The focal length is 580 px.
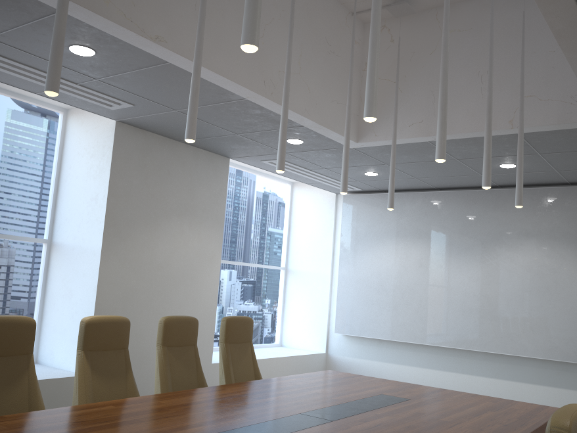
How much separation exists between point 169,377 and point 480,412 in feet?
8.24

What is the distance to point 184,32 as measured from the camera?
15.4 feet

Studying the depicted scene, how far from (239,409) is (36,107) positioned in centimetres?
498

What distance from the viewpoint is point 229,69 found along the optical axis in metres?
5.12

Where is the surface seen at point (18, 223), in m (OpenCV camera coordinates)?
(-3.19, 0.08, 6.93)

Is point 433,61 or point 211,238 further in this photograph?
point 211,238

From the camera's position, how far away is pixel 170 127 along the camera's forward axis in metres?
6.96

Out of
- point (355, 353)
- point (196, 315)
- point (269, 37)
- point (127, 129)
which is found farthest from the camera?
point (355, 353)

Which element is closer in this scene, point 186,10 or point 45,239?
point 186,10

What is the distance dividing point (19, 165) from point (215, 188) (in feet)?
8.20

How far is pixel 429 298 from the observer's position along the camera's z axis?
927cm

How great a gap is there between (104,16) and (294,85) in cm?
229

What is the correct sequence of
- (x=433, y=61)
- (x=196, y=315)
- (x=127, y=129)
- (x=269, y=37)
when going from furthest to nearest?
1. (x=196, y=315)
2. (x=127, y=129)
3. (x=433, y=61)
4. (x=269, y=37)

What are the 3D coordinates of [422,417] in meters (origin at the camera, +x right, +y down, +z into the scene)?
(0.94, 1.40, 4.05)

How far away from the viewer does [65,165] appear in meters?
7.28

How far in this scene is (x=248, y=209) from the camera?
10342mm

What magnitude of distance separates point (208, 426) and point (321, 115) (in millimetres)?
3836

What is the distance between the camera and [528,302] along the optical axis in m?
8.40

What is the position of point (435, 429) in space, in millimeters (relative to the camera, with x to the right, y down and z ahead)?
(939, 1360, 3711)

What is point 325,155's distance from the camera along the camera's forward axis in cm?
777

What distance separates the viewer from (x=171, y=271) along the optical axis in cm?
749

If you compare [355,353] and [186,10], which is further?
[355,353]

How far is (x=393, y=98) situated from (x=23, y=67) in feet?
12.8
